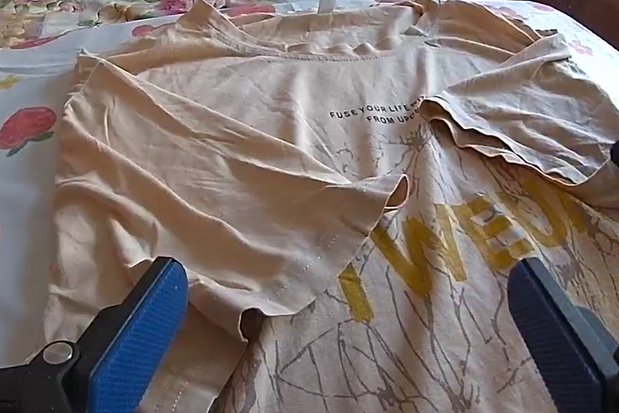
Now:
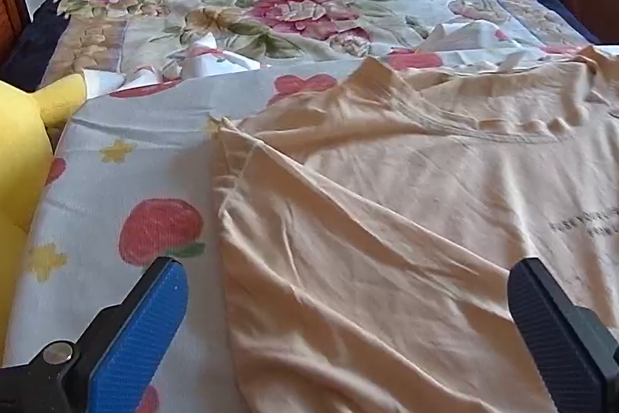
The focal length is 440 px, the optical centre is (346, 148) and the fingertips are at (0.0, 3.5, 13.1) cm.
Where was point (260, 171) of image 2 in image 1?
[99, 78]
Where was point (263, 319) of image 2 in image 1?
[75, 166]
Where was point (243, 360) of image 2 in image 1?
[56, 194]
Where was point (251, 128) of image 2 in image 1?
[103, 55]
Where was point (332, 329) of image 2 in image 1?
[118, 169]
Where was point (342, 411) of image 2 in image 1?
[114, 224]
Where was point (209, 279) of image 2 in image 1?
[50, 151]
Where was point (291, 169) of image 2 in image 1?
[121, 76]
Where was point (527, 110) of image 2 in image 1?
[338, 39]
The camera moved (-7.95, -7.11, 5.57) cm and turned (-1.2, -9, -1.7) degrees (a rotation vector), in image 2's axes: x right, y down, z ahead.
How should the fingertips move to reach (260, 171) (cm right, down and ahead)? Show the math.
In image 1: (99, 78)
Lens distortion: too large to triangulate
Depth by eye ≈ 23.3 cm
Right of the camera = (x - centre x) * depth / focal length = (260 - 346) * 23.3 / 440 = -4.6 cm
Down from the camera = (y - centre y) * depth / focal length = (171 - 148) * 23.3 / 440 = 1.2 cm
Offset = (right, down, depth) - fingertips = (-4.6, 1.2, 23.3) - (0.0, 3.5, 13.1) = (-4.6, -2.3, 10.2) cm
Between the fingers? no
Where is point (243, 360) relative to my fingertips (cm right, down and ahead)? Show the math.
In image 1: (56, 194)
Lens distortion: too large to triangulate
Depth by eye ≈ 16.1 cm
Right of the camera ≈ -4.2 cm
Down from the camera ≈ 8.7 cm
Offset = (right, down, depth) - fingertips = (-4.2, 8.7, 16.1) - (0.0, 3.5, 13.1) = (-4.2, 5.2, 3.0) cm
Between the fingers? no
